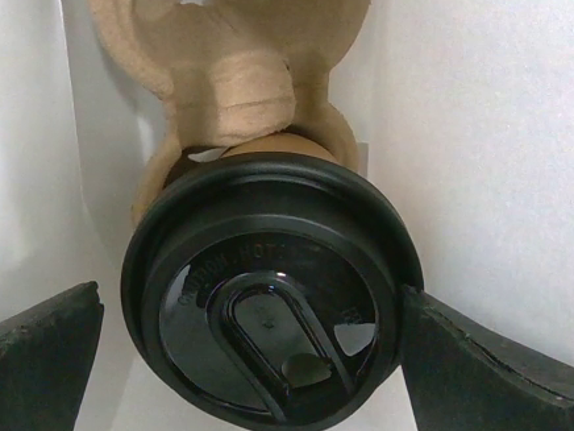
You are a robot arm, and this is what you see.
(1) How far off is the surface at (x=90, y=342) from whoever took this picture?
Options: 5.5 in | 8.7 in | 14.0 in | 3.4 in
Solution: 5.5 in
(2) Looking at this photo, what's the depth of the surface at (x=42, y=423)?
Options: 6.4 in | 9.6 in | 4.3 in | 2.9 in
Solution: 4.3 in
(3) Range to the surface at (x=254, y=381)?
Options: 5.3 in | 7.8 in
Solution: 5.3 in
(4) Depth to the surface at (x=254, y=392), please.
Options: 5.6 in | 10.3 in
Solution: 5.6 in
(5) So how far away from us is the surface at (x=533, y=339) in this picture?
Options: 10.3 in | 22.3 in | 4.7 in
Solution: 4.7 in
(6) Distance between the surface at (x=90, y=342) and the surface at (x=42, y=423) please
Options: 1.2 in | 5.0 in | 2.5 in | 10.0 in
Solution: 1.2 in
